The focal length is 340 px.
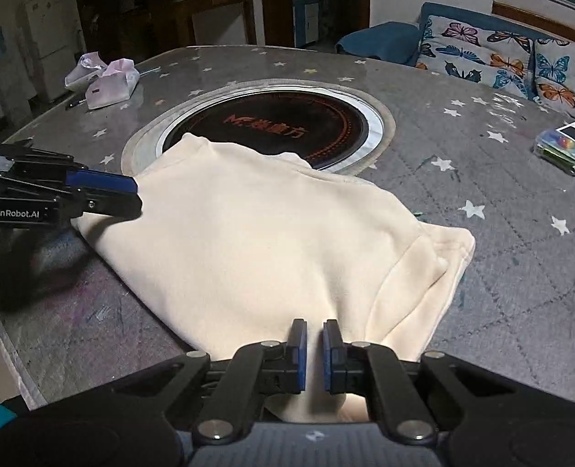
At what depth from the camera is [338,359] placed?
100mm

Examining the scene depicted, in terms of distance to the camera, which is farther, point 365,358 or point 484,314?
point 484,314

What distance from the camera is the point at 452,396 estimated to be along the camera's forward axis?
2.39 inches

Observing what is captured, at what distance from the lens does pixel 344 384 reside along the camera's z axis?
0.093m

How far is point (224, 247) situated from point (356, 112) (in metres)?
0.277

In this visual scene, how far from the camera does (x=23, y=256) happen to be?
0.823 feet

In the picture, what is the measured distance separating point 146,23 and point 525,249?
2558 mm

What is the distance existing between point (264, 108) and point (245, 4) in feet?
7.886

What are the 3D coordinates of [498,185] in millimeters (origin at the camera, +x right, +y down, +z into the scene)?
(192, -46, 267)

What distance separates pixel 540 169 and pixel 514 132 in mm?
86

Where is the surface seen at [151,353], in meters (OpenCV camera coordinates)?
(-0.080, 0.069, 0.178)

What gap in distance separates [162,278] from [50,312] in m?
0.109

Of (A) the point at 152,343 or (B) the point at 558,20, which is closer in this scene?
(A) the point at 152,343

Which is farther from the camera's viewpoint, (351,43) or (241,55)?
(351,43)

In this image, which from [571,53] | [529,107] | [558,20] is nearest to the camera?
[529,107]

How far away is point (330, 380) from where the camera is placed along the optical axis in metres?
0.095

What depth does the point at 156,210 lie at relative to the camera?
23.4 centimetres

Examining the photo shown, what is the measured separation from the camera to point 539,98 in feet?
4.191

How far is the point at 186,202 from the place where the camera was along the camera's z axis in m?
0.236

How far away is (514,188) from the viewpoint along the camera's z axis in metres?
0.263

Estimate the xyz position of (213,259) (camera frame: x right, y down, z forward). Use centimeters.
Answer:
(-4.3, 1.4, 19.3)

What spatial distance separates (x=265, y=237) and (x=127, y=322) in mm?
105

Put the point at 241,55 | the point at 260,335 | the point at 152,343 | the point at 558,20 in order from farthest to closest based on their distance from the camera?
the point at 558,20 → the point at 241,55 → the point at 152,343 → the point at 260,335
